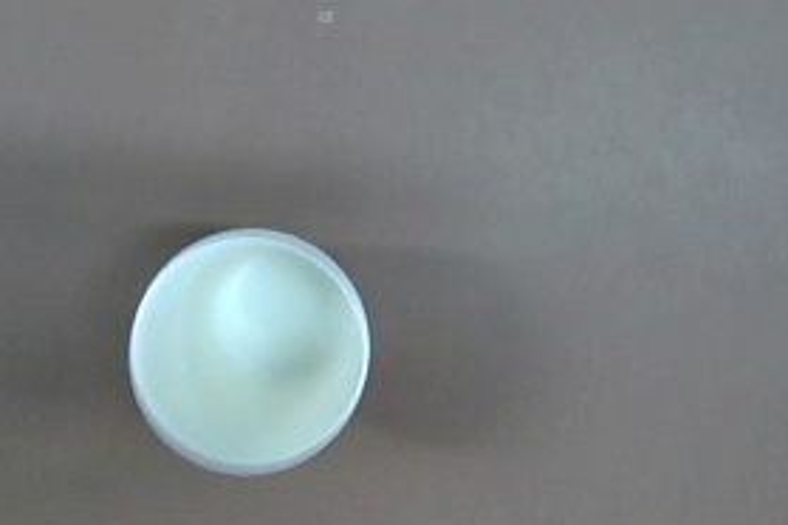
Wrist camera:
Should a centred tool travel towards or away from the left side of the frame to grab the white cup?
towards
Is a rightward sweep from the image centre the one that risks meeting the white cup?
no
